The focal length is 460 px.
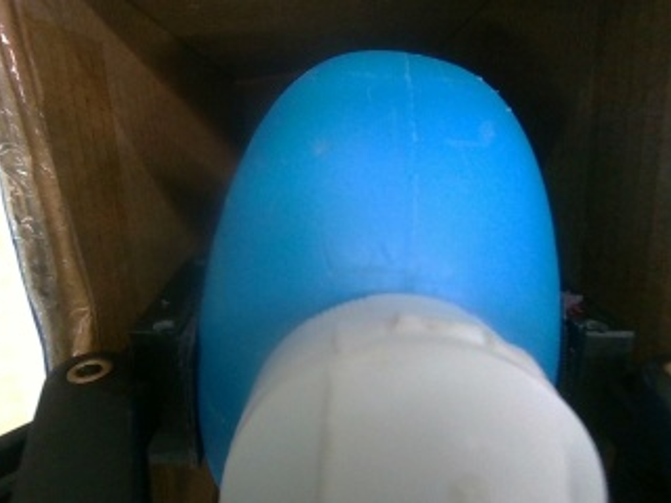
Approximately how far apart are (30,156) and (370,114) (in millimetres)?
51

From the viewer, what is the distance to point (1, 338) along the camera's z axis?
25.7 cm

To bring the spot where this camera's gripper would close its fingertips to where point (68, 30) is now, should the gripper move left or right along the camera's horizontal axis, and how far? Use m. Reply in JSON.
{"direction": "left", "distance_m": 0.049}

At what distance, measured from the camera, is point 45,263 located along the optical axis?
0.222 ft

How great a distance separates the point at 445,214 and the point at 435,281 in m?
0.011

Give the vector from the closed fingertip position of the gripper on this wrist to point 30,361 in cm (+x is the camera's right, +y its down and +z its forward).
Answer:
(-18.5, 5.8, 14.5)

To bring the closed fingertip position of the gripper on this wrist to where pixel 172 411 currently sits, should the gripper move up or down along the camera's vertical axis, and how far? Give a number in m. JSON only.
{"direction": "down", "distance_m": 0.019}

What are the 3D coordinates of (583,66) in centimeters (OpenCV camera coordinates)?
(5.2, -3.9, 9.7)

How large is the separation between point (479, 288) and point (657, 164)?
0.039 metres

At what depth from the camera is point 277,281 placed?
0.238ft

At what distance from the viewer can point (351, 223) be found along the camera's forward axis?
7.1 centimetres

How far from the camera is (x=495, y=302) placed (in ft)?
0.241

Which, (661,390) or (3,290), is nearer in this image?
(661,390)

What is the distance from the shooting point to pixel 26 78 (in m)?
0.062

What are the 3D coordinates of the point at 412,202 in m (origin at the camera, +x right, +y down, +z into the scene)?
(0.012, -0.008, 0.071)

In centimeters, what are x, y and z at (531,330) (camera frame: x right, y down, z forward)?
(3.2, 1.3, 7.6)

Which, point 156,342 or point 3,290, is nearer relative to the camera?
point 156,342

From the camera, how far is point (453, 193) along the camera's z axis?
0.073 m

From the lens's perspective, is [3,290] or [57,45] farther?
[3,290]

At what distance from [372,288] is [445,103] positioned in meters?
0.033

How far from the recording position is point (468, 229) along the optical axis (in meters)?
0.073

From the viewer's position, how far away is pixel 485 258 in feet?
0.240

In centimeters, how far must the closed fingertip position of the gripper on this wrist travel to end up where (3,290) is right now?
24.0
